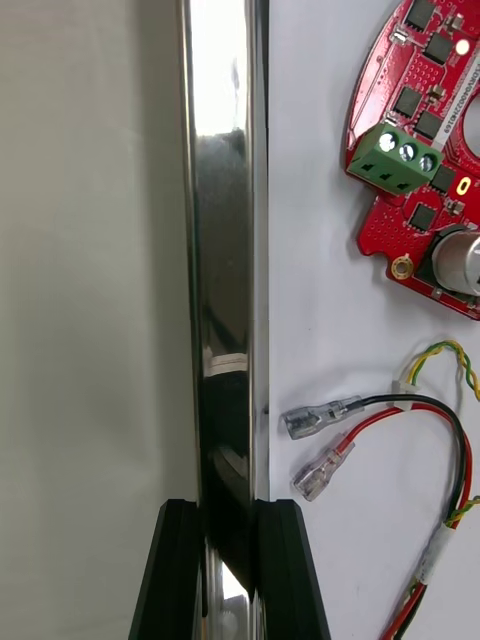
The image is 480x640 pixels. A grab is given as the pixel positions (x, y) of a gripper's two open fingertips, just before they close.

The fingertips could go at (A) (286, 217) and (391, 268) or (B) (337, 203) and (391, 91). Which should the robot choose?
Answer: B

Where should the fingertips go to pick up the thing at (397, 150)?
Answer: [[361, 221], [417, 103]]

